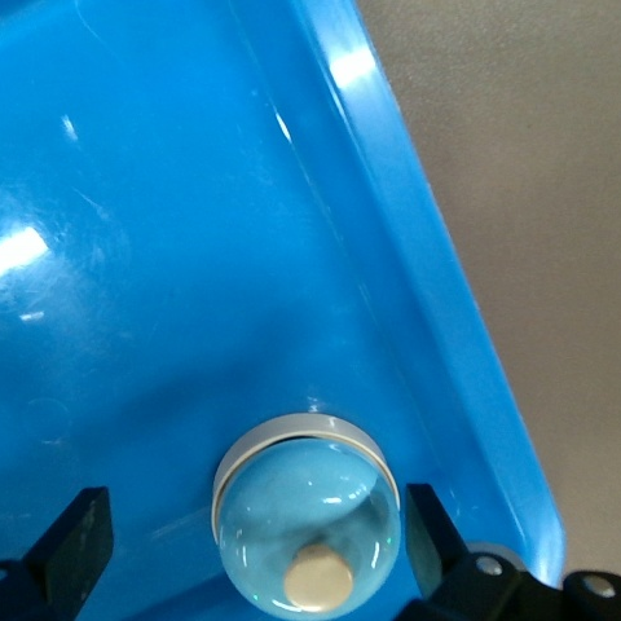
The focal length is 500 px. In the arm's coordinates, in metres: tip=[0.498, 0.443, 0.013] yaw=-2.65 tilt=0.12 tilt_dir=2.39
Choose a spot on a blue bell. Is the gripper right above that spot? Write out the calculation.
Blue bell: at (307, 511)
Where the gripper would land: (257, 494)
Gap right in the picture ≈ 0.015 m
Gap up in the picture ≈ 0.005 m (measured parallel to the ground, though from here the point appears below the landing spot)
Picture right, in the arm's axes = (cos(yaw), sin(yaw)) = (cos(-2.65), sin(-2.65)) = (-0.882, -0.472)
Picture up, in the arm's axes = (-sin(yaw), cos(yaw)) = (0.472, -0.882)
Move = gap right * picture right + gap up * picture up = 0.015 * (-0.882, -0.472) + 0.005 * (0.472, -0.882) = (-0.011, -0.011) m
Goal = tip + move = (0.498, 0.443) + (-0.011, -0.011) = (0.487, 0.432) m
Distance to move = sqrt((-0.011)^2 + (-0.011)^2) = 0.016 m
Lined up (within 0.02 m)? 0.016 < 0.02, so yes
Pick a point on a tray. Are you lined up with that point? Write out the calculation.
Tray: at (133, 259)
Where the gripper would land: (257, 494)
Gap right in the picture ≈ -0.037 m
Gap up in the picture ≈ 0.077 m
Picture right, in the arm's axes = (cos(yaw), sin(yaw)) = (cos(-2.65), sin(-2.65)) = (-0.882, -0.472)
Picture up, in the arm's axes = (-sin(yaw), cos(yaw)) = (0.472, -0.882)
Move = gap right * picture right + gap up * picture up = -0.037 * (-0.882, -0.472) + 0.077 * (0.472, -0.882) = (0.069, -0.050) m
Goal = tip + move = (0.498, 0.443) + (0.069, -0.050) = (0.567, 0.393) m
Distance to move = sqrt(0.069^2 + (-0.050)^2) = 0.085 m
Lined up (within 0.02 m)? 0.085 >= 0.02, so no
